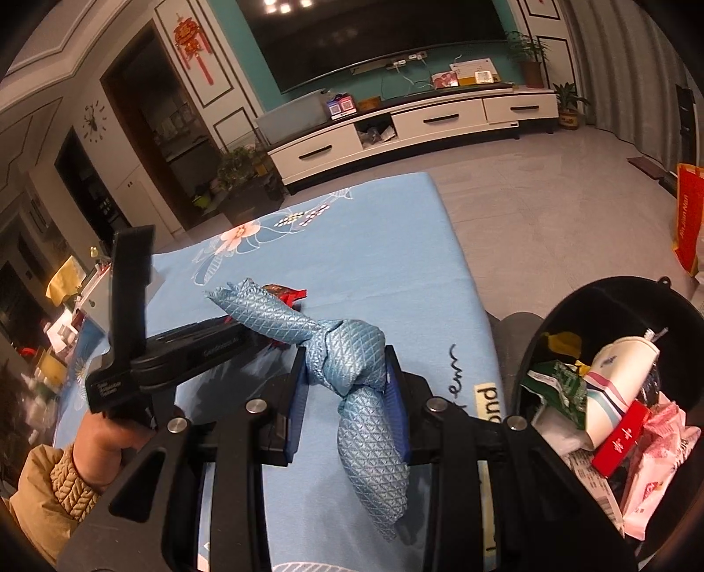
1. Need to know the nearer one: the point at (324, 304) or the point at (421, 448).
point at (421, 448)
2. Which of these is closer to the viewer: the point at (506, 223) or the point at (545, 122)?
point at (506, 223)
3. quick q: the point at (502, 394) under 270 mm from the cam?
yes
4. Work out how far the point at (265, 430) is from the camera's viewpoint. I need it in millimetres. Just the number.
70
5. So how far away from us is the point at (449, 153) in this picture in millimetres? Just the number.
1452
